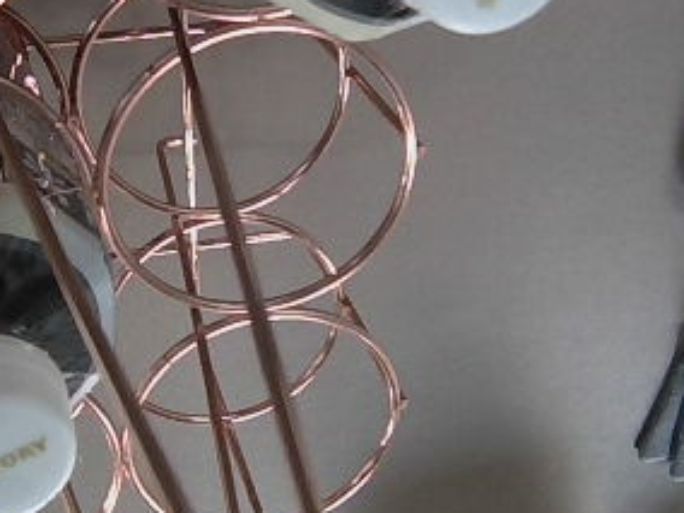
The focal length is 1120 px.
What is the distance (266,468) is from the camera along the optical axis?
2.005 ft

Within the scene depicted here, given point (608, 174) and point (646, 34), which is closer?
point (646, 34)

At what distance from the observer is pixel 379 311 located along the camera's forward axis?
21.15 inches

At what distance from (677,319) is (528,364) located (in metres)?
0.078

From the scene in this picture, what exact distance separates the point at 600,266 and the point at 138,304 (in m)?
0.218

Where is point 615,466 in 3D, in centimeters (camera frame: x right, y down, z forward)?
(15.9, 12.2, 66.6)

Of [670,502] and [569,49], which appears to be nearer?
[569,49]

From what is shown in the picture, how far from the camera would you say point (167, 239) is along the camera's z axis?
46.7cm

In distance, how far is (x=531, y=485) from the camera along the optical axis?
66.6 centimetres

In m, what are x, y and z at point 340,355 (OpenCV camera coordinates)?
(-0.001, 0.049, 0.554)

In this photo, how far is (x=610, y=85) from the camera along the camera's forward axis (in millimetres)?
462

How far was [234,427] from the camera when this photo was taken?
0.580m

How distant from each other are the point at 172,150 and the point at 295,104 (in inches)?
2.07

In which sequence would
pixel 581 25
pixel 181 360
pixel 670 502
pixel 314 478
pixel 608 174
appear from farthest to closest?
pixel 670 502 > pixel 314 478 > pixel 181 360 > pixel 608 174 > pixel 581 25

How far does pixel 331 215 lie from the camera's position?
1.600ft

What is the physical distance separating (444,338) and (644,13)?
19.2 centimetres

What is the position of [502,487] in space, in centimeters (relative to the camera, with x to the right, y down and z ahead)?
(9.3, 13.5, 66.3)

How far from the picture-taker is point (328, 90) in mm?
439

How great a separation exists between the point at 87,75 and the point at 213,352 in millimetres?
169

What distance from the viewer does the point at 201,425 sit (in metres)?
0.577

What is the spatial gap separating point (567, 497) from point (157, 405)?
27.1 centimetres

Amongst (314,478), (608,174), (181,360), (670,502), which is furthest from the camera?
(670,502)
